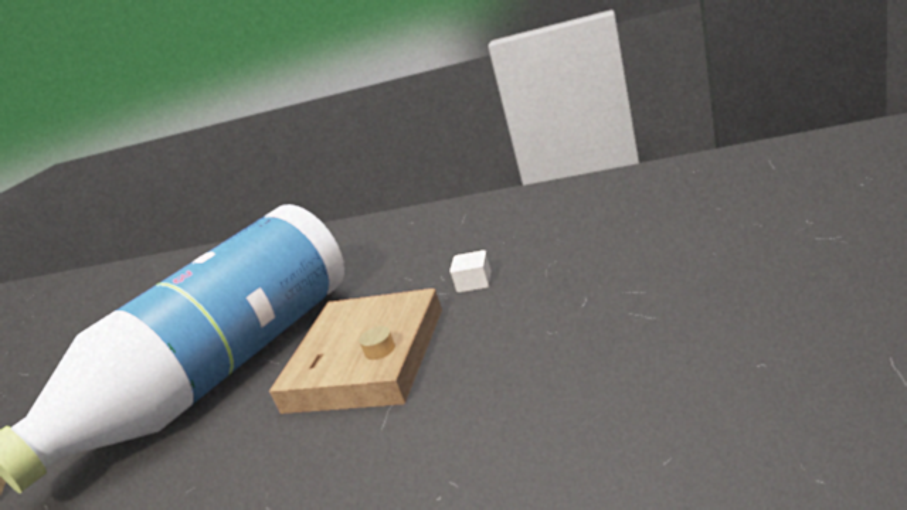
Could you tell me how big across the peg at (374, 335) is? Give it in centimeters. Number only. 1.7
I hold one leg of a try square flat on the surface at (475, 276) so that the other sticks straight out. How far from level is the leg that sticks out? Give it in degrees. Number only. 0
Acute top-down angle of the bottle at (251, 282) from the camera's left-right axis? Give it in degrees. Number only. 55
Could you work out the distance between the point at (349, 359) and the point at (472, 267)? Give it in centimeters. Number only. 9.9
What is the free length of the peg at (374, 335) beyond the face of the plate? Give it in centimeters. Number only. 0.9
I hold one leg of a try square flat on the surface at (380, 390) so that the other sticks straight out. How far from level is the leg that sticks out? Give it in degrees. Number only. 0
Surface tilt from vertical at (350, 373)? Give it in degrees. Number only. 90
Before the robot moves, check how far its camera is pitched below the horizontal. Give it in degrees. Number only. 26
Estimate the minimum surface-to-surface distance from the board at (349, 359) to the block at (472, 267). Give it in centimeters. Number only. 1.9
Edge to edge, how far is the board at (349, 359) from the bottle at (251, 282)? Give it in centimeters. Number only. 1.4
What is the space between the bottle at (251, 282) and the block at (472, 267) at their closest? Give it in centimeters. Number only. 7.6
